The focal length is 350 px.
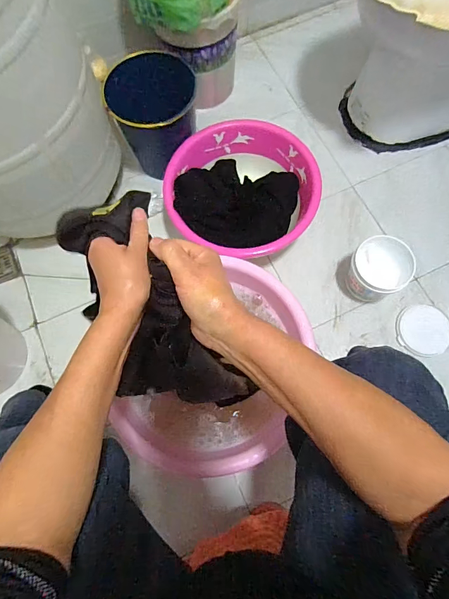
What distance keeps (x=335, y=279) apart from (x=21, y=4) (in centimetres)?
77.3

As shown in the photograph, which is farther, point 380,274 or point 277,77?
point 277,77

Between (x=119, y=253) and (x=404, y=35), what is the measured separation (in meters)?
0.908

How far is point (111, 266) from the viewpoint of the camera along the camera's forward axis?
0.357 metres

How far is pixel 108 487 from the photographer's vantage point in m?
0.448

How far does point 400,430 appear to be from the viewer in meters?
0.287

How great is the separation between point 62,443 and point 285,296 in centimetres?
52.3

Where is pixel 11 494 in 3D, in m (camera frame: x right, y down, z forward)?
(-0.168, 0.154, 0.281)

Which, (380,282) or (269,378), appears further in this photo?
(380,282)

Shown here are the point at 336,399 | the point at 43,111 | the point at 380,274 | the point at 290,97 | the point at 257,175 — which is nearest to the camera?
the point at 336,399

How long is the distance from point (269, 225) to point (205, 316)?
1.923 ft

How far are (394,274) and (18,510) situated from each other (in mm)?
788

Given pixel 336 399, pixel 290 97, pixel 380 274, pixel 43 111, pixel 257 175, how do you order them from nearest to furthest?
pixel 336 399 < pixel 43 111 < pixel 380 274 < pixel 257 175 < pixel 290 97

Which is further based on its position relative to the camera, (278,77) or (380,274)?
(278,77)

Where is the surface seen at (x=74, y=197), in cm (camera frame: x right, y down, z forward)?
(-34.9, -23.6, 82.4)

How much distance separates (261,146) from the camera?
0.898m

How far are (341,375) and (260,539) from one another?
42.3cm

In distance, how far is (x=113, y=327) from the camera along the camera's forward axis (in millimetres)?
342

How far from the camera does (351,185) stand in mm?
964

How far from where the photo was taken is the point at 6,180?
0.692 meters

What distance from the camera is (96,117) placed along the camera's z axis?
749 millimetres

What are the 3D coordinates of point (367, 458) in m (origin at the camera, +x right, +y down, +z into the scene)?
(0.113, 0.126, 0.280)

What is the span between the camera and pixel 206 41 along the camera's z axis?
0.847 meters
